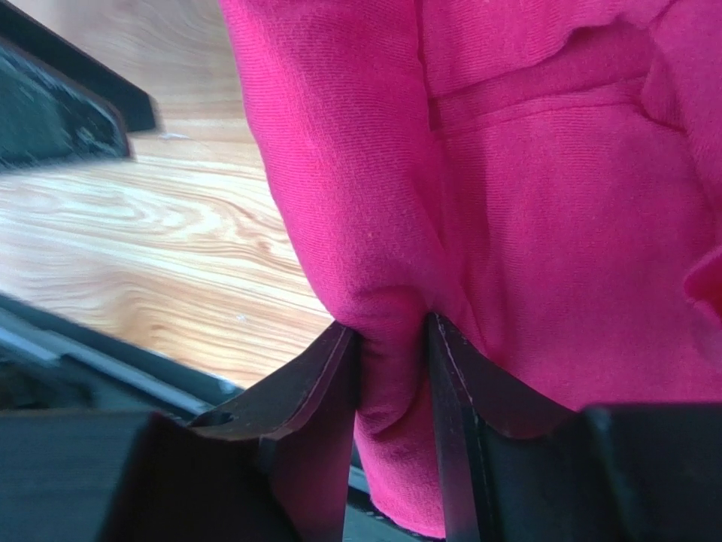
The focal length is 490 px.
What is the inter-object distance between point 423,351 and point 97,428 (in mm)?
105

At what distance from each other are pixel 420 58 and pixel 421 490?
0.124m

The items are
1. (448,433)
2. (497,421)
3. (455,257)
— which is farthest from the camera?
(455,257)

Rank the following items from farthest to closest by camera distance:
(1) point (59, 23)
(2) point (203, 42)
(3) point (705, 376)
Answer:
1. (1) point (59, 23)
2. (2) point (203, 42)
3. (3) point (705, 376)

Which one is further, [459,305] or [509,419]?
[459,305]

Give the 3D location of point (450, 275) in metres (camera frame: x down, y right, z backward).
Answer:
(0.001, 0.025, -0.134)

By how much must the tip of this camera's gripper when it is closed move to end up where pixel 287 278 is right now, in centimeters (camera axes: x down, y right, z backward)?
(-1.4, -4.0, -4.9)

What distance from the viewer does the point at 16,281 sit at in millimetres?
376

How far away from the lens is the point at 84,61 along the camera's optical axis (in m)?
0.159

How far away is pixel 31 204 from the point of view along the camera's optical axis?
0.320 m

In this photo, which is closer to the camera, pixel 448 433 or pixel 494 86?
pixel 448 433

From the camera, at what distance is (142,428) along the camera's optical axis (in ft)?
0.114

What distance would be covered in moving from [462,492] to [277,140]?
9.3cm

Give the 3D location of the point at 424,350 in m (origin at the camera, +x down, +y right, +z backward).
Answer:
(0.022, 0.018, -0.133)

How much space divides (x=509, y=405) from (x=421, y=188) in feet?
0.226

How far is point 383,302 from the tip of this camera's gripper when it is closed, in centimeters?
2.7

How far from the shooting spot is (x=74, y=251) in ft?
0.996

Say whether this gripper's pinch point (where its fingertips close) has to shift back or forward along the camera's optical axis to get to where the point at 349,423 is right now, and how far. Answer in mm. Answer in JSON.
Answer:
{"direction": "back", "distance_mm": 35}

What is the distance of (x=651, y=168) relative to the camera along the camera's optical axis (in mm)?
109

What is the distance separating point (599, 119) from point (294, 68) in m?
0.074

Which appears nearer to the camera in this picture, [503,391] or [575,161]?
[503,391]

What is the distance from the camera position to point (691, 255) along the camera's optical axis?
109 mm

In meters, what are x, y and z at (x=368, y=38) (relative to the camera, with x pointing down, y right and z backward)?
(-0.058, 0.002, -0.121)

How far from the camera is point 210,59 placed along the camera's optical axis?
7.41 inches

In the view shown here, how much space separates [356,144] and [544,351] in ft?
0.256

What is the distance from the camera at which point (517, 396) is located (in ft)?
0.266

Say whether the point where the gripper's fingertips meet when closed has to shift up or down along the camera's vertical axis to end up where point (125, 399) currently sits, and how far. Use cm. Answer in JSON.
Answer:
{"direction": "down", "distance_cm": 6.5}
